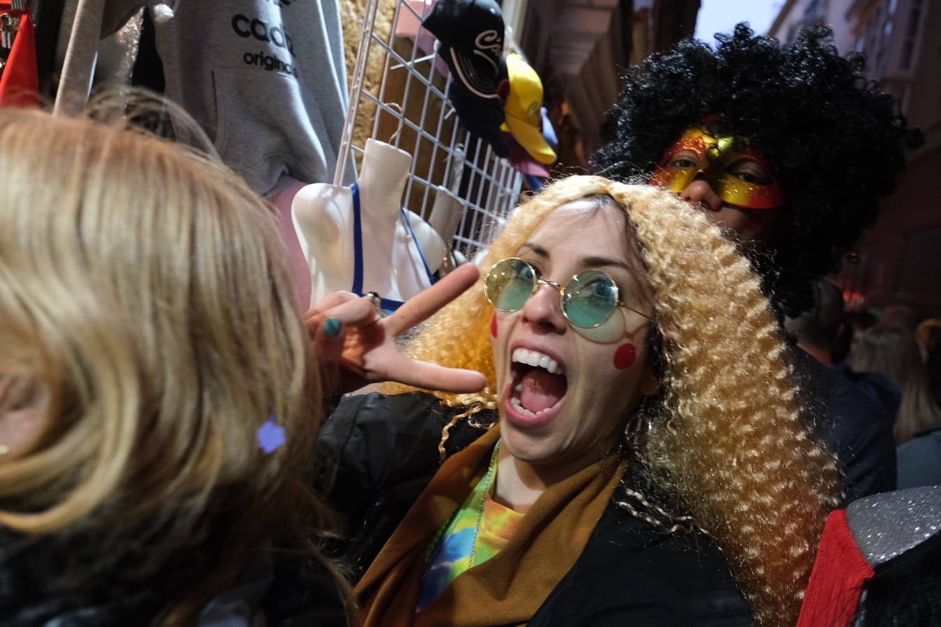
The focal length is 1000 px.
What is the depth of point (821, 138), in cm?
108.7
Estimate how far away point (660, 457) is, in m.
0.831
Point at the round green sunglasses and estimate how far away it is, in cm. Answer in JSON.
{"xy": [574, 296], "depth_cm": 80.0}
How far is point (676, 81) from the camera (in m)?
1.169
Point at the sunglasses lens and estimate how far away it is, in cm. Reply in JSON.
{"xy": [590, 299], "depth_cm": 79.8}
